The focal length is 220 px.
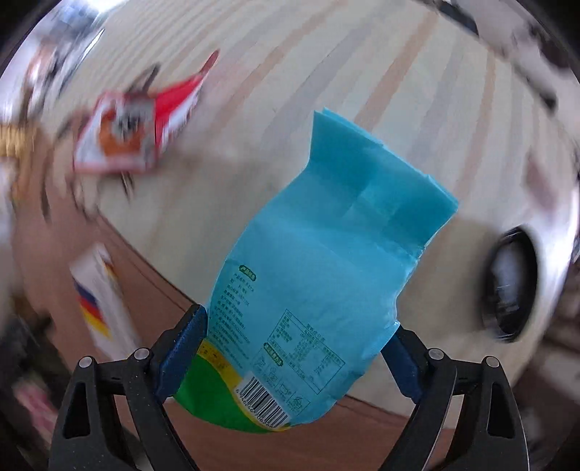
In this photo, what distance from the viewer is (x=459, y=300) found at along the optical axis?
14.7cm

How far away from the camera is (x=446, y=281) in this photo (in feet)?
0.486

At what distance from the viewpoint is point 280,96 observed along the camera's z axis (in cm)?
15.2

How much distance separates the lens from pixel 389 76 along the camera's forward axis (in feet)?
0.476

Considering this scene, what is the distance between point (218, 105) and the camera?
0.511ft

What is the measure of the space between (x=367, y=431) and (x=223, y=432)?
136 millimetres

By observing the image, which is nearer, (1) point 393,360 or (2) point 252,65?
(1) point 393,360

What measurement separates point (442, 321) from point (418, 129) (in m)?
0.166

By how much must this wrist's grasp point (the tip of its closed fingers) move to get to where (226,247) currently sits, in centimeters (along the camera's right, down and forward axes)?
(-4.2, -3.5, 1.7)

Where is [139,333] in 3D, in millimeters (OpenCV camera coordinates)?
(-131, 77, 156)

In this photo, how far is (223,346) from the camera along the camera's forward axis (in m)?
0.109

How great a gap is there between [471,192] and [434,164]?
0.046m

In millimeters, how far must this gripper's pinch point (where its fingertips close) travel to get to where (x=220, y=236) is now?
65

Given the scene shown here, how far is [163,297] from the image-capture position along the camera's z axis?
0.498 feet

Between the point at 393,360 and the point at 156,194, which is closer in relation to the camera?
the point at 393,360

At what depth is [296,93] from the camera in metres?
0.151

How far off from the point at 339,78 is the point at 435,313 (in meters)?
0.215

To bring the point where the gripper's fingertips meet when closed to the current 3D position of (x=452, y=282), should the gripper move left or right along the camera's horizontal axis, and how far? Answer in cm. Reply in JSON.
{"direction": "right", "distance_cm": 13.7}

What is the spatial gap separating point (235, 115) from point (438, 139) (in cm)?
17.3

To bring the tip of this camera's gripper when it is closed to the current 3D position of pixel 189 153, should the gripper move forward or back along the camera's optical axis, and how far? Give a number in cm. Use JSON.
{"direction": "forward", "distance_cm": 2.2}

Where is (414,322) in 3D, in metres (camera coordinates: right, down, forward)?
(0.102, 0.061, 0.151)

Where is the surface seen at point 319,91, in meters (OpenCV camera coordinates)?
(0.027, -0.128, 0.151)

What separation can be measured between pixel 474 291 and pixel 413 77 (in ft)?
0.680

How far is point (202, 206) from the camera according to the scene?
0.486 ft
